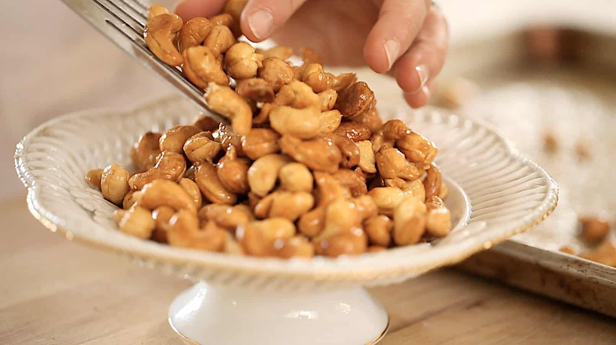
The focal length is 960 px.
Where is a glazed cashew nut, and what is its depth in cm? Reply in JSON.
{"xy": [313, 152], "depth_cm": 38.1}
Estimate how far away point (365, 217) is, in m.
0.381
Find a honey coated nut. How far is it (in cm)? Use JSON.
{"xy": [161, 170], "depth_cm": 40.7}
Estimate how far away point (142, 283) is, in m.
0.479
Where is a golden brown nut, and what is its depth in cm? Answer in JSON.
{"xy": [325, 199], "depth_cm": 37.3}
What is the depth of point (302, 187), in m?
0.376
